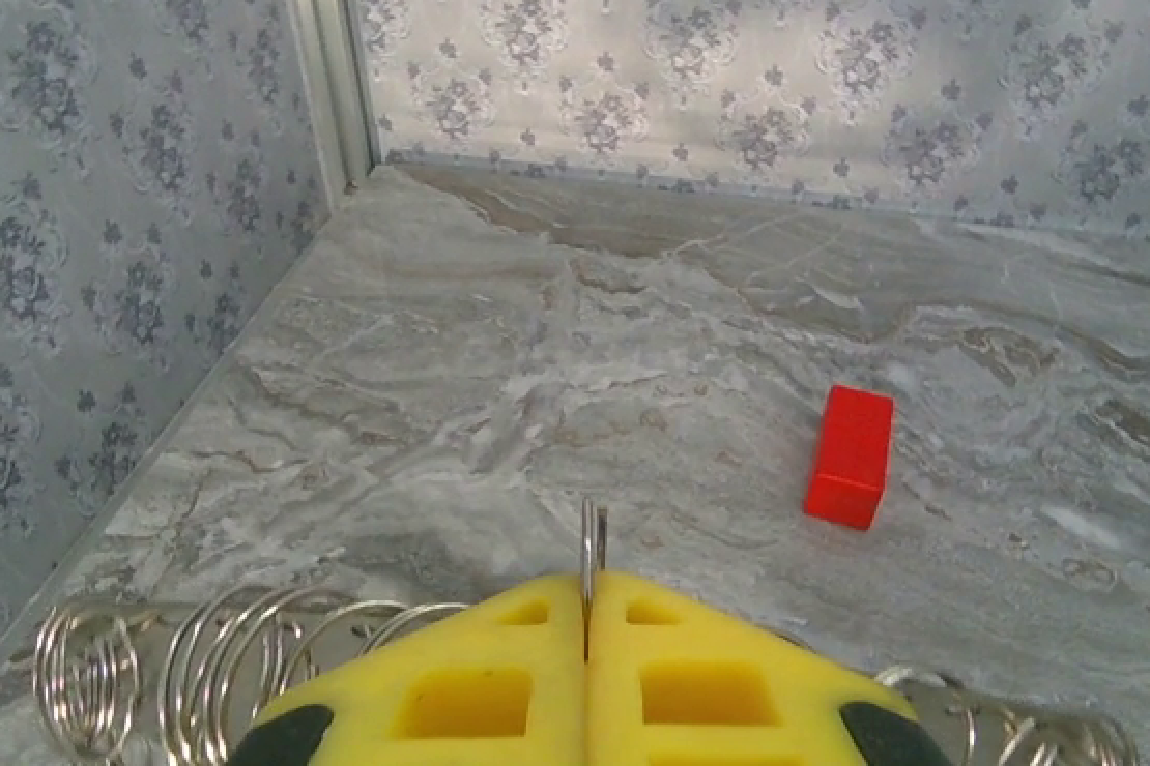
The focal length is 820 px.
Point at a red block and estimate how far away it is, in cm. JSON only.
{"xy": [846, 485], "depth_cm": 35.1}
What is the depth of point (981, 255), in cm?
52.7
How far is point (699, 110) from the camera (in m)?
0.580
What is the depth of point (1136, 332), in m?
0.469
